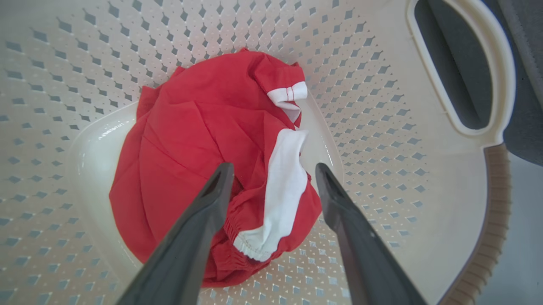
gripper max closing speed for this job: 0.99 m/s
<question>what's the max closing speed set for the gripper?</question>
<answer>the max closing speed is set to 0.99 m/s.</answer>
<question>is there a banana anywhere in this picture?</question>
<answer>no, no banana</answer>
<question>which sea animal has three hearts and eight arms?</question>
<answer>an octopus</answer>
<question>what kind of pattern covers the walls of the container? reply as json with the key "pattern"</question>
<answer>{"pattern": "small holes"}</answer>
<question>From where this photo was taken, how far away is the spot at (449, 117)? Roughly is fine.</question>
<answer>The depth is 143 millimeters.</answer>
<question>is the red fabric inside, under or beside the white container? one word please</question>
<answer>inside</answer>
